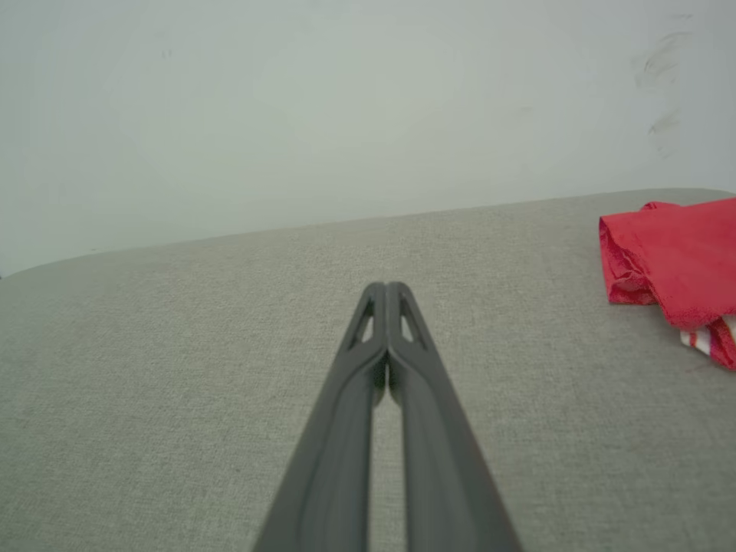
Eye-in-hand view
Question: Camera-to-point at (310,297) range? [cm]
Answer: 33.7

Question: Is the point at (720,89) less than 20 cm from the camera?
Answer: No

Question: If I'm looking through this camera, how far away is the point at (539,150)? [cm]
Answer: 58.5

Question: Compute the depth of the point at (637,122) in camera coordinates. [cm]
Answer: 53.8

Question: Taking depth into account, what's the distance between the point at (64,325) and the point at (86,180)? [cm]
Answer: 50.7

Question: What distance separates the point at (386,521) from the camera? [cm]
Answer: 17.7

